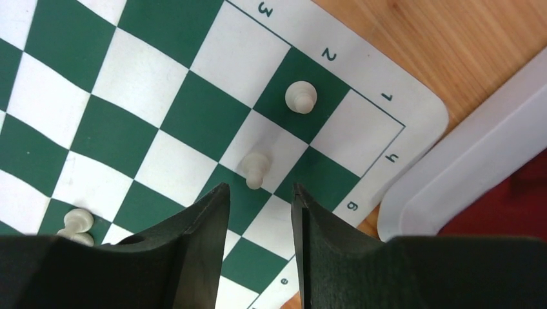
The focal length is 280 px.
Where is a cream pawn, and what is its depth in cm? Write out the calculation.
Pixel: (256, 168)
Edge pixels: (246, 184), (261, 153)
Apparent size = √((261 - 246)² + (184 - 153)²) = 34 px
Actual size ≈ 1.9 cm
Distance = focal length · actual size / apparent size = 280 · 1.9 / 34 = 15.6 cm
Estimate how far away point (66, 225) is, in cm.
16.9
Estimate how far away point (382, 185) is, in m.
0.162
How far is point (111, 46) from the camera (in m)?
0.134
